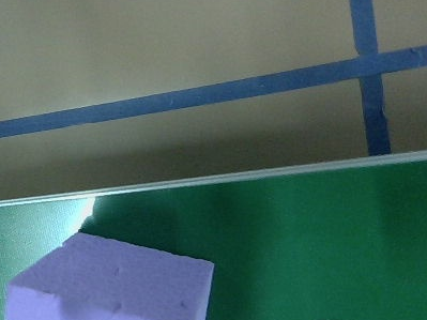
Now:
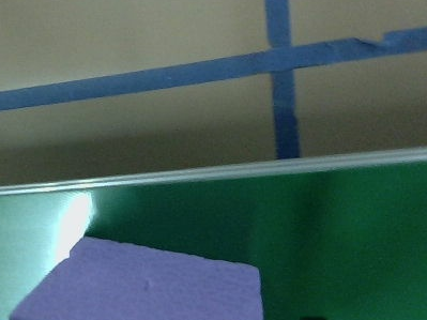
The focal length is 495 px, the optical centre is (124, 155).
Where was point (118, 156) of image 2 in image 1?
[215, 159]
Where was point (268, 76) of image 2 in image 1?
[357, 81]
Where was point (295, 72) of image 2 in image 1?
[383, 76]
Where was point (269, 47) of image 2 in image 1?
[356, 55]
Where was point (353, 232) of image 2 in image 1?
out of view
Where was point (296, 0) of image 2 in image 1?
[382, 11]
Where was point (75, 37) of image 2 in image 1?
[173, 53]
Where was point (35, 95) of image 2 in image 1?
[136, 106]
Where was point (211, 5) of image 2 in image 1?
[301, 19]
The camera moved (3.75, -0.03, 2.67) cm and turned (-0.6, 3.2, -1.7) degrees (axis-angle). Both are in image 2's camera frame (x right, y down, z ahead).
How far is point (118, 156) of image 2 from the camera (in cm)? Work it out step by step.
Match in image 1: (215, 159)
Lens distortion: small
With the camera's turn undone = (215, 159) rotated by (0.6, -3.2, 1.7) degrees = (187, 156)
Parallax in x = 187 - 118 = 69 px
Pixels from centre = 187 - 124 = 63 px
Depth = (focal length * move right - pixels from centre * move ahead) / parallax = (495 * 3.75 - 63 * 2.67) / 69 = (1856.25 - 168.21) / 69 = 1688.04 / 69 = 24.5 cm
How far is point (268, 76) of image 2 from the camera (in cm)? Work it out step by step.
Match in image 1: (357, 81)
Lens distortion: small
With the camera's turn undone = (357, 81) rotated by (0.6, -3.2, 1.7) degrees = (326, 84)
Parallax in x = 326 - 268 = 58 px
Pixels from centre = 326 - 124 = 202 px
Depth = (focal length * move right - pixels from centre * move ahead) / parallax = (495 * 3.75 - 202 * 2.67) / 58 = (1856.25 - 539.34) / 58 = 1316.91 / 58 = 22.7 cm
